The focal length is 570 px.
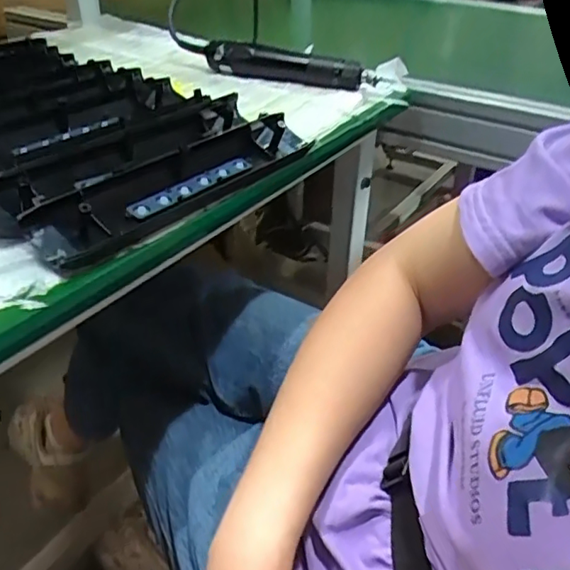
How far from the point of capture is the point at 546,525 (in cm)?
21.1

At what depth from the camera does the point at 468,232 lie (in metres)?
0.31

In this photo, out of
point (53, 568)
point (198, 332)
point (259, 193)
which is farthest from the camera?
point (53, 568)

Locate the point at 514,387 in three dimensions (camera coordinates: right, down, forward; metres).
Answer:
(0.107, 0.048, 0.266)

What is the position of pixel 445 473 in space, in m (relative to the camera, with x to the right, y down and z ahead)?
(0.082, 0.096, 0.289)

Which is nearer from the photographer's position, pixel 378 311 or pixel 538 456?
pixel 538 456

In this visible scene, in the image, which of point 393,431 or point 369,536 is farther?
point 393,431

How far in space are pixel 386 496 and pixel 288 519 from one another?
68mm

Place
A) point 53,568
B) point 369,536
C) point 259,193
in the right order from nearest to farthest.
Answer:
1. point 369,536
2. point 259,193
3. point 53,568

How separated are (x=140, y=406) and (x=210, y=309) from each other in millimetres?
163

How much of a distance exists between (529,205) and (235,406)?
34.9 centimetres

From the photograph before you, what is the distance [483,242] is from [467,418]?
93mm

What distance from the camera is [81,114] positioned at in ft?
1.78

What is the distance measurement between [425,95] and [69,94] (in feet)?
1.32

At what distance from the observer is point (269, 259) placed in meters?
1.40

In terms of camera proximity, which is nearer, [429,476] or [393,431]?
[429,476]

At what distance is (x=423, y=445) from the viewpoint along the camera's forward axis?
12.91 inches

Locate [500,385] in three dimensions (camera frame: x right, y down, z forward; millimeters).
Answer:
(103, 48, 272)

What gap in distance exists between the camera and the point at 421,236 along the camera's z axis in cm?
39.2

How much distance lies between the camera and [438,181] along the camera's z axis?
1.96 m

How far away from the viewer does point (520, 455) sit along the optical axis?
23.4cm

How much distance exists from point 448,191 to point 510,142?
3.784ft

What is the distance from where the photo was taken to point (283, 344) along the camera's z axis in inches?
21.48
